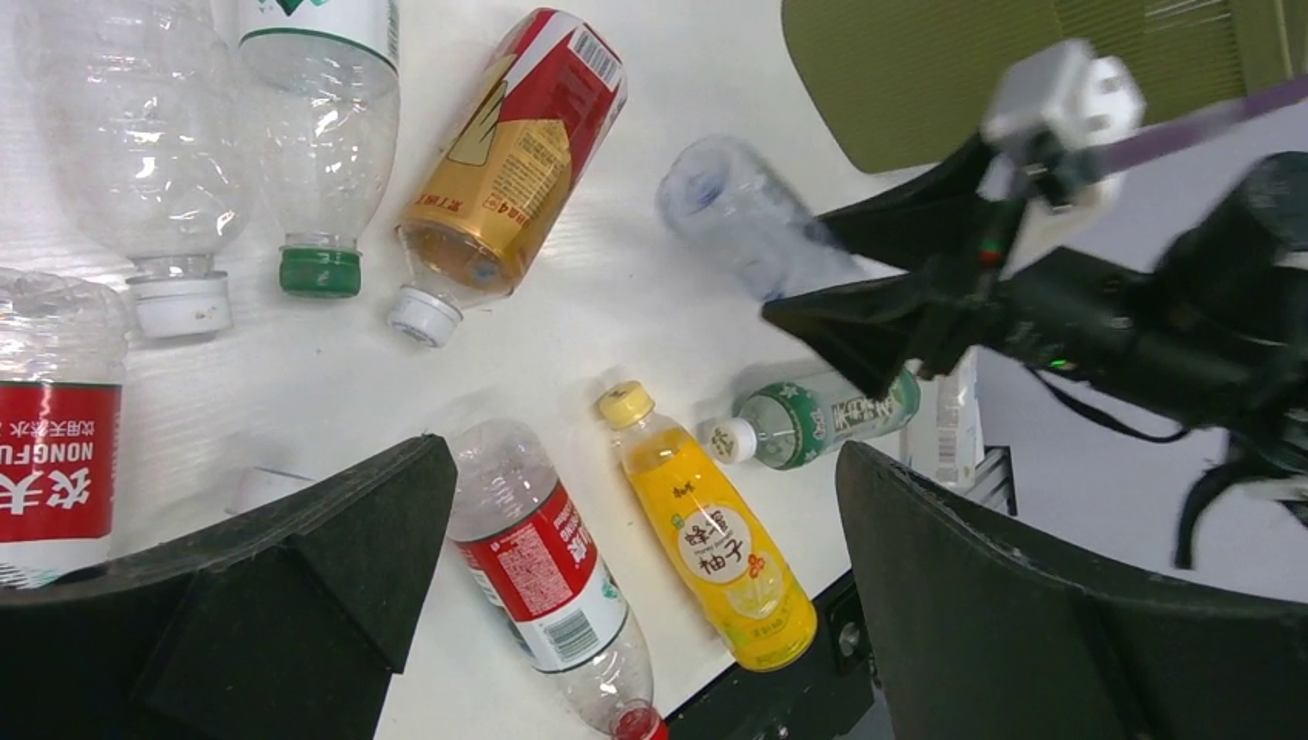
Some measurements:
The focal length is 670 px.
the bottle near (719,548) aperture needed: 5.9 cm
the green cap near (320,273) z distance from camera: 28.2 cm
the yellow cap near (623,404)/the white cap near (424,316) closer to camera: the white cap
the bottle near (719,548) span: 22.0 cm
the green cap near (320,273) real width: 2.1 cm
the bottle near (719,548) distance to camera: 42.0 cm
